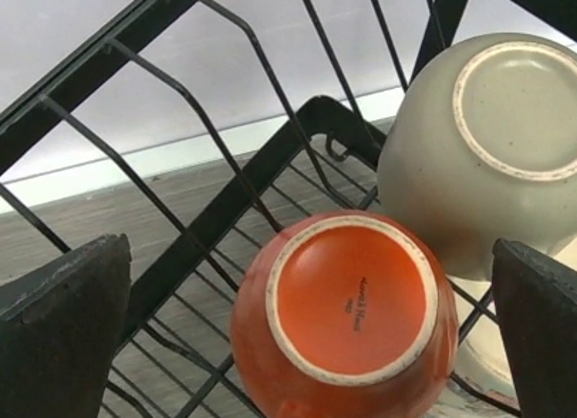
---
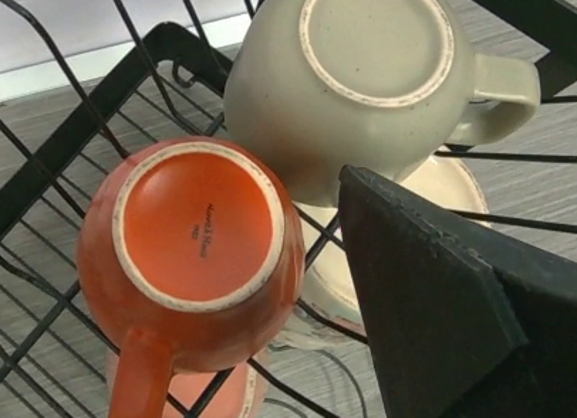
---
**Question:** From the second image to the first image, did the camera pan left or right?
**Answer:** left

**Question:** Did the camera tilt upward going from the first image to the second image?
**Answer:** no

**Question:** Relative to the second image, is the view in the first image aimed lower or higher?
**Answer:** higher

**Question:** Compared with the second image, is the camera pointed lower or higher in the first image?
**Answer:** higher

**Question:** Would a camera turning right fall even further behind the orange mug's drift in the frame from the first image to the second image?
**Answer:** yes

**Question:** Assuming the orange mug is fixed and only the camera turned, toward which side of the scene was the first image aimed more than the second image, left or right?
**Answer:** left

